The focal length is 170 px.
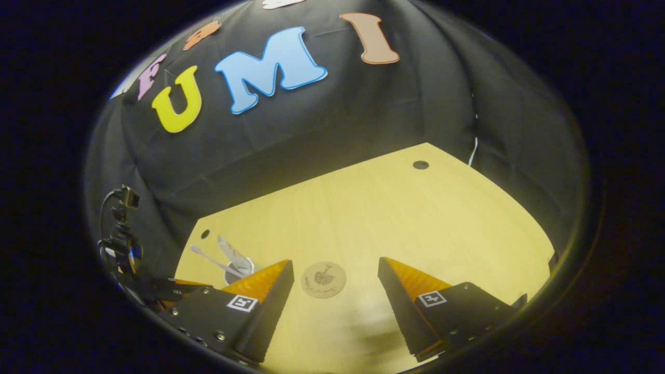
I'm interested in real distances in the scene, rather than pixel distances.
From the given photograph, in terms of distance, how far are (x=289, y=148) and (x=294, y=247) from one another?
13.93 inches

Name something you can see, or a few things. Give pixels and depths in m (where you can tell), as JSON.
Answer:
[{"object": "cup", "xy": [244, 271]}, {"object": "coaster", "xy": [323, 279], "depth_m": 0.285}]

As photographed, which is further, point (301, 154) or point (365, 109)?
point (301, 154)

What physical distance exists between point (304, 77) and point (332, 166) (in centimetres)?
35.5

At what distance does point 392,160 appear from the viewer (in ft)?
1.72

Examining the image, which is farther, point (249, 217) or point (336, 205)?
point (249, 217)

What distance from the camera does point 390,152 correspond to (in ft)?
1.85

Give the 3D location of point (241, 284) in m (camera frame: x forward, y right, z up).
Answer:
(0.096, -0.061, -0.065)

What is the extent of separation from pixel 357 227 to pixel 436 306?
0.30m

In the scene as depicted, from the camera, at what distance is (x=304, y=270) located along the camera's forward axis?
0.31 m

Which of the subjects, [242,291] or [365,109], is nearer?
[242,291]

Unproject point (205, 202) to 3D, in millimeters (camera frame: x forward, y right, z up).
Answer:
(658, -577, 3)

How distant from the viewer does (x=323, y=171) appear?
23.30 inches

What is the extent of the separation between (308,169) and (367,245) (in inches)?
14.88

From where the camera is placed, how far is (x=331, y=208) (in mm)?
441

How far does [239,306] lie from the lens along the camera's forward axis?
0.211ft

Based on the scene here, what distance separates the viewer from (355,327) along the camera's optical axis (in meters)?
0.19

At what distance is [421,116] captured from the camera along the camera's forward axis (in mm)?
472
